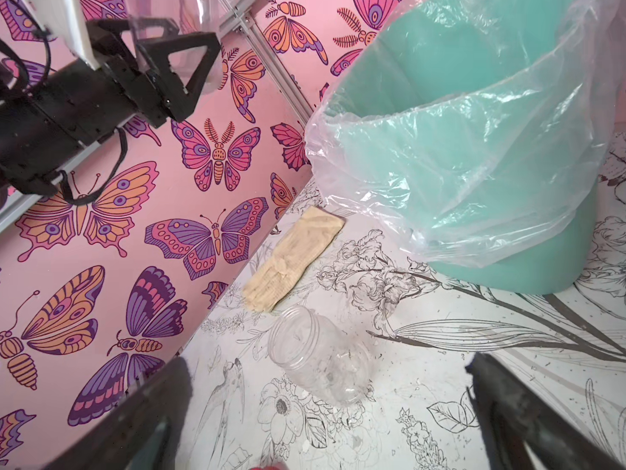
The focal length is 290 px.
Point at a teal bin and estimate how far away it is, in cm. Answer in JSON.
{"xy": [460, 130], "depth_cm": 17.7}
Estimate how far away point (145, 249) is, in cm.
63.8
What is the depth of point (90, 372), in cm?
60.3
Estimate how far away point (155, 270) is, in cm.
65.4
